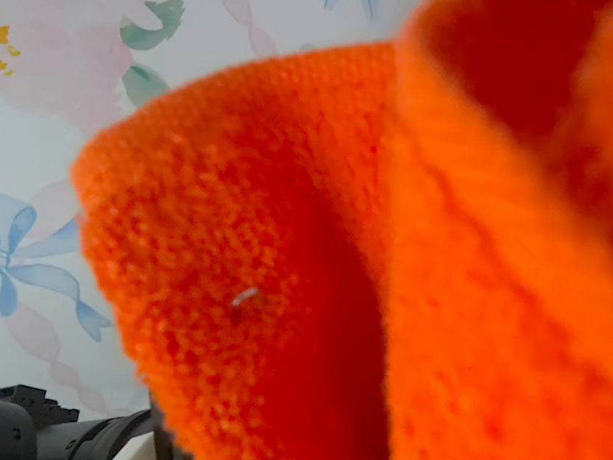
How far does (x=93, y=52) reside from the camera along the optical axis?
2.182 feet

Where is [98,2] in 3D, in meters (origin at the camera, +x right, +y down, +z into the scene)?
(-0.219, -0.229, 0.659)

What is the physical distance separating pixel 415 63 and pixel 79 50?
0.672 m

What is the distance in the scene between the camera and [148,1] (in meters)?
0.673

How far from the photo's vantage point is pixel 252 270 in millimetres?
71

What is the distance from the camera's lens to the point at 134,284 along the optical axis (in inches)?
2.85

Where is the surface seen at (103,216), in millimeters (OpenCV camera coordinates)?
(-26, -1, 75)

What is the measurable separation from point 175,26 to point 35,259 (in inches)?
12.31

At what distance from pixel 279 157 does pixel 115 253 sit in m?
0.025

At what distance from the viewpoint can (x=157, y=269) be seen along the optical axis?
73mm

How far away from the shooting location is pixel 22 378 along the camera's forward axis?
713 mm

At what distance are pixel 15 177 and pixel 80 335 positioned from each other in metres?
0.195

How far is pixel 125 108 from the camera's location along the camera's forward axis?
2.245 ft

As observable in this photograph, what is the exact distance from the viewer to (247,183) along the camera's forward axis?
7.4cm

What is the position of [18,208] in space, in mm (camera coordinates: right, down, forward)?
(-320, -15, 669)

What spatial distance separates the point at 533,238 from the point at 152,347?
5.1cm

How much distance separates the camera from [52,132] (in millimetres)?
665
